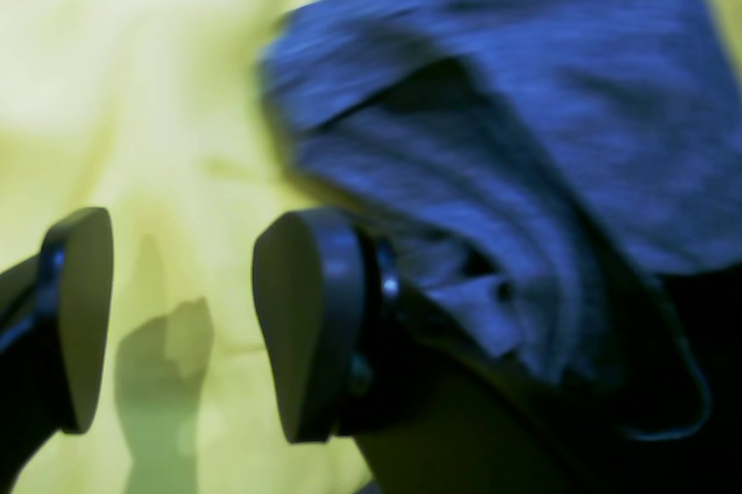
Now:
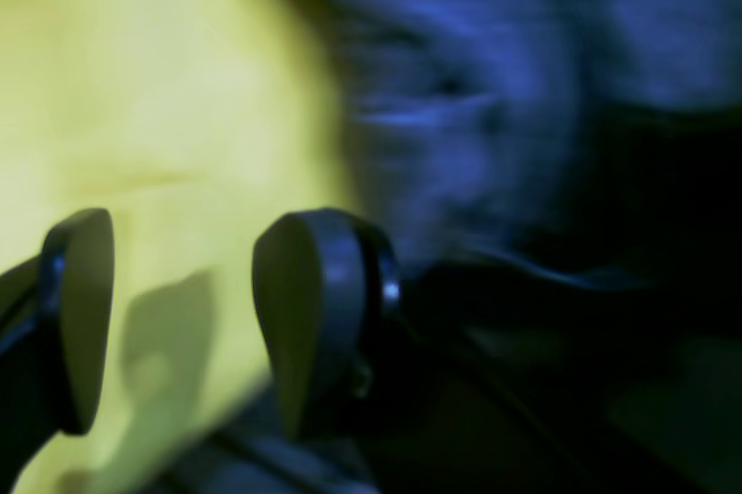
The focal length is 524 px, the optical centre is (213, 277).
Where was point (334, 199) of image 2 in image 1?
hidden
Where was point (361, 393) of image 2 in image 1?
on the gripper
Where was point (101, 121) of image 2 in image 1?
[210, 293]
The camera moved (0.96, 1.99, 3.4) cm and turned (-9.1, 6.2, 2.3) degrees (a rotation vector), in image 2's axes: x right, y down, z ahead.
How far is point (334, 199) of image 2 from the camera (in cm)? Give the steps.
Same point in image 1: hidden, so can't triangulate
Depth ≈ 18.4 cm
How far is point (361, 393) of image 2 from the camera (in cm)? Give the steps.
Same point in image 1: it moves with the camera, so can't triangulate
Depth ≈ 8.7 cm
